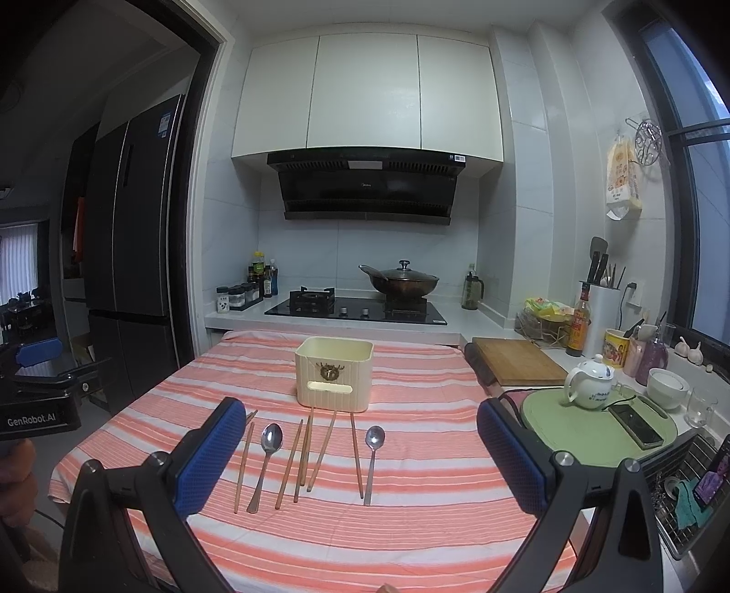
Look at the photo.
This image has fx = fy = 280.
(1) From the camera's view, which side of the kettle located at (586,386) should you push, left or right, to slide it away from the metal spoon located at (272,437)?
Solution: left
(2) Which side of the frame, right or left, would you cut away to lose the metal spoon located at (272,437) while keeping the kettle located at (586,386)?
Solution: left
